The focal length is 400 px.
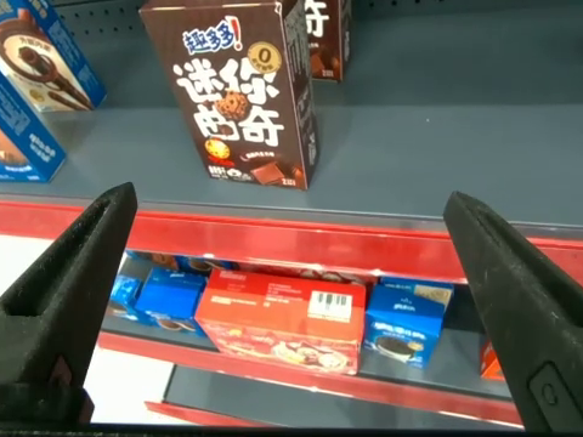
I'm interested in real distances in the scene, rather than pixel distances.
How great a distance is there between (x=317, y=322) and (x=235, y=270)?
15.3cm

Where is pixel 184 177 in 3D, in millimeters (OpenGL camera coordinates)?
(-98, 37, -353)

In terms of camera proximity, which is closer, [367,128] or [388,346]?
[367,128]

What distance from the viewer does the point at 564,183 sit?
297 millimetres

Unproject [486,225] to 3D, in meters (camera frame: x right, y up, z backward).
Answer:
(0.052, -0.002, -0.111)

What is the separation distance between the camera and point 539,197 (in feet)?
0.959

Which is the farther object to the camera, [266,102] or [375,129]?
[375,129]

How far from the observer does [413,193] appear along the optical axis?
0.309 metres

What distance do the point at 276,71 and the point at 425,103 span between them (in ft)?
0.594

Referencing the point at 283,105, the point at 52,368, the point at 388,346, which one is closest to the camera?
the point at 52,368

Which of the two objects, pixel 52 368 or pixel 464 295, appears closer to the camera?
pixel 52 368

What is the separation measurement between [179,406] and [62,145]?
2.892ft

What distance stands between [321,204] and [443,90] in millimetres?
170

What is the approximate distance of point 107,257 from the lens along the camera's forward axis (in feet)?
0.333

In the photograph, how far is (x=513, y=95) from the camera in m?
0.360

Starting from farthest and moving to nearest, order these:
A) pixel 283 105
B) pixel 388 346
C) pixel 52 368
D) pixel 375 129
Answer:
pixel 388 346 → pixel 375 129 → pixel 283 105 → pixel 52 368

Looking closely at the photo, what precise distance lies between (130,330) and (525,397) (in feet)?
2.495

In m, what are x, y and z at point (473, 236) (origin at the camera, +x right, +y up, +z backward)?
(0.050, -0.005, -0.113)

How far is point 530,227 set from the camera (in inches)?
10.92

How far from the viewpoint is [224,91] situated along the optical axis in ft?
0.872

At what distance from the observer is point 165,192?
344mm

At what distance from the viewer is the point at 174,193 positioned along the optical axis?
343mm

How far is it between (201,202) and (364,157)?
0.469ft
